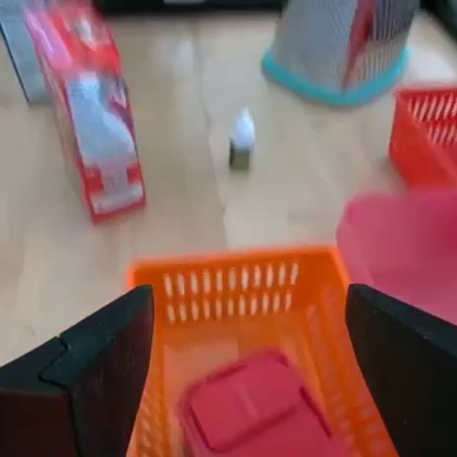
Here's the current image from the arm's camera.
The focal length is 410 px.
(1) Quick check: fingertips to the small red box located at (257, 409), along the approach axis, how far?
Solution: 0.02 meters.
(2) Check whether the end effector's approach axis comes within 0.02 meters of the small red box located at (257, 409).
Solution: no
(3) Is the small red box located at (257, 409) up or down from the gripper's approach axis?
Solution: Down.
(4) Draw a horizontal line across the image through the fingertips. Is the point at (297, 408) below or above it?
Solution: Below.
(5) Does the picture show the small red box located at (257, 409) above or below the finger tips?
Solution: Below.
